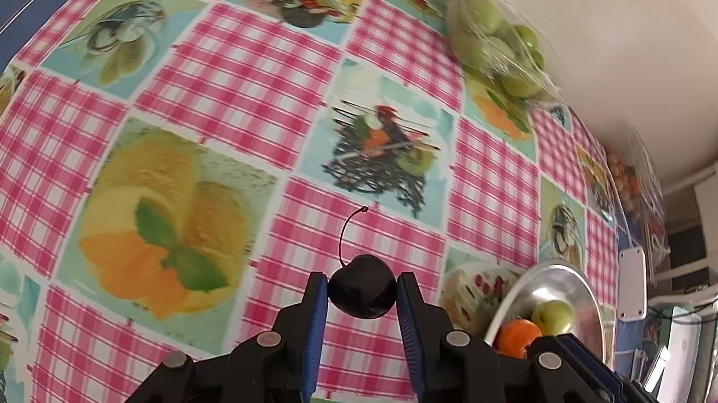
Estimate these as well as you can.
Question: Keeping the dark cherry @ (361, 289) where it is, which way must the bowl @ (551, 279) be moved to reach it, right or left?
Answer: left

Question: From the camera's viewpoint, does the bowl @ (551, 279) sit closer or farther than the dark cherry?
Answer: farther

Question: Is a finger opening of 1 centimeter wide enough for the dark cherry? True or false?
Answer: false

